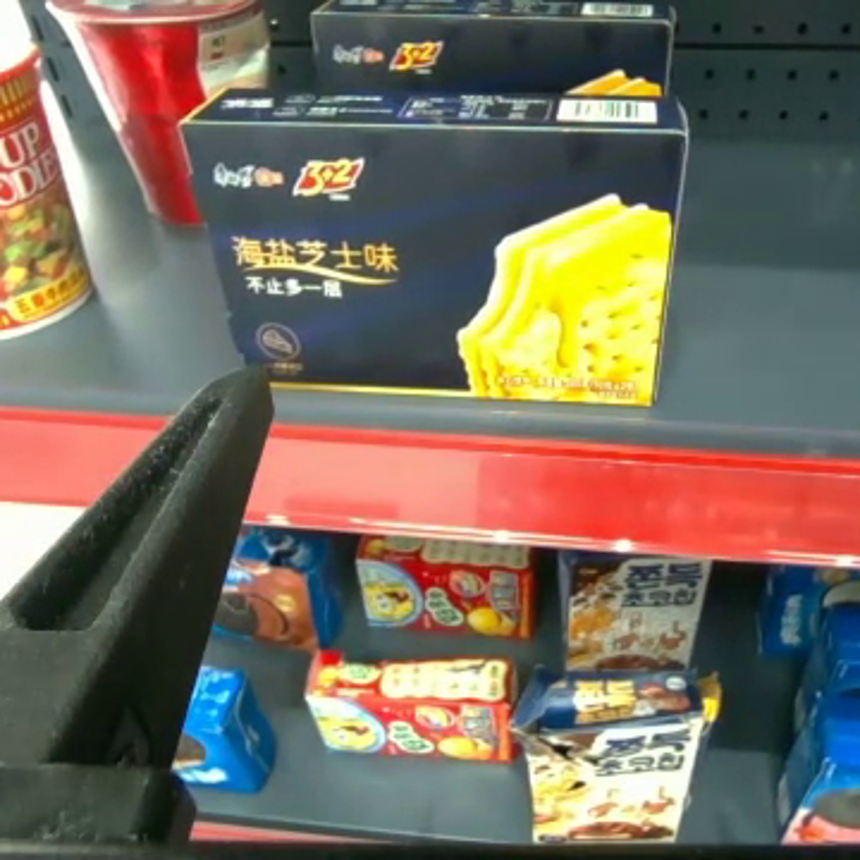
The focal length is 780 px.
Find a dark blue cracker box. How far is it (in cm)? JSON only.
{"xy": [440, 46], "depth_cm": 36.1}
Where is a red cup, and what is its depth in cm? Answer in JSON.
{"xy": [168, 48], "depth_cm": 38.5}
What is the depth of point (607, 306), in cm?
29.4
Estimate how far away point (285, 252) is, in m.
0.30
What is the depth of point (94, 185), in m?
0.48
